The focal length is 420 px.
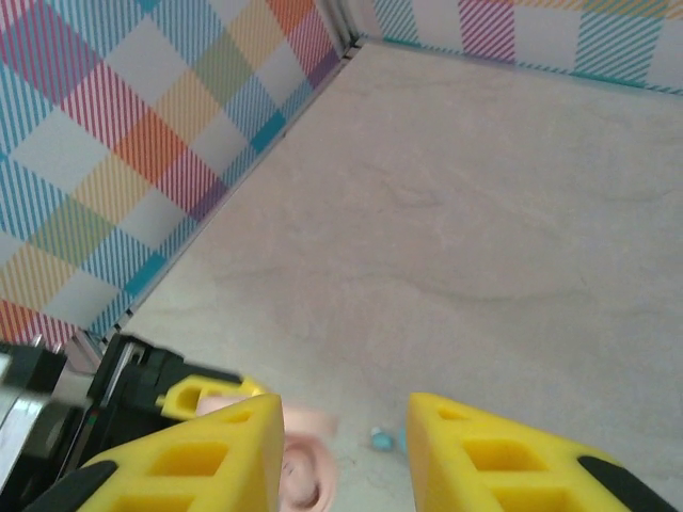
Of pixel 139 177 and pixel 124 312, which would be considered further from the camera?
pixel 124 312

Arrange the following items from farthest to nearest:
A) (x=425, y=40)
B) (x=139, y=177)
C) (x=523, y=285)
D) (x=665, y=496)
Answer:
(x=425, y=40)
(x=139, y=177)
(x=523, y=285)
(x=665, y=496)

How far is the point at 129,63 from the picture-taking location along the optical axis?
0.580m

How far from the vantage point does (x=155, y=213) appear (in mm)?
708

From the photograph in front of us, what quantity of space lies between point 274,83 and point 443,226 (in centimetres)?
44.4

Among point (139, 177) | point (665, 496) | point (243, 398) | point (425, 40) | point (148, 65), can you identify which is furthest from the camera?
point (425, 40)

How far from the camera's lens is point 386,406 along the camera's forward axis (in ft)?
1.494

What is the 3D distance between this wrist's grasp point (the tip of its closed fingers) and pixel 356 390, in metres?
0.401

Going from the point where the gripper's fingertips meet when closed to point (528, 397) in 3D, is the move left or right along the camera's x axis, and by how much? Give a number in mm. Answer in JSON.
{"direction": "right", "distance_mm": 187}

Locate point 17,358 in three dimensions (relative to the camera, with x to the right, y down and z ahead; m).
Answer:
(-0.116, 0.037, 0.151)

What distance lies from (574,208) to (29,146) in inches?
26.79

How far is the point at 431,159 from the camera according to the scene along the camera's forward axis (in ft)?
1.928

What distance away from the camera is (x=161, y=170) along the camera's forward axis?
2.239ft

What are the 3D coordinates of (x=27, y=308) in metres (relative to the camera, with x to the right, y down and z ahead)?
(-0.464, 0.077, 0.623)

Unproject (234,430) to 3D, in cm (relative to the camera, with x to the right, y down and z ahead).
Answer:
(-1.8, 3.0, 7.2)

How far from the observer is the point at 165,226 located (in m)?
0.733

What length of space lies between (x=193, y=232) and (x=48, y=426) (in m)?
0.656

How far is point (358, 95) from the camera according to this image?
0.710m

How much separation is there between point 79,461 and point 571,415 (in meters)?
0.396

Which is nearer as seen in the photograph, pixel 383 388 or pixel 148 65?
pixel 383 388

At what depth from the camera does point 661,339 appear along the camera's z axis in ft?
1.277

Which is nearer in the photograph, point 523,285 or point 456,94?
point 523,285

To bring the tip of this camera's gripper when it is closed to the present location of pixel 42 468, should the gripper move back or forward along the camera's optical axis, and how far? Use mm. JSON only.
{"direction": "forward", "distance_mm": 58}

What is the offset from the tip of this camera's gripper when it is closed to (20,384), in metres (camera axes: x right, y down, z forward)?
(-0.113, 0.010, 0.053)

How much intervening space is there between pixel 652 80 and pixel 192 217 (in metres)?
0.716

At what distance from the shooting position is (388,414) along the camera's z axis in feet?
1.479

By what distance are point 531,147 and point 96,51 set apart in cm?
58.2
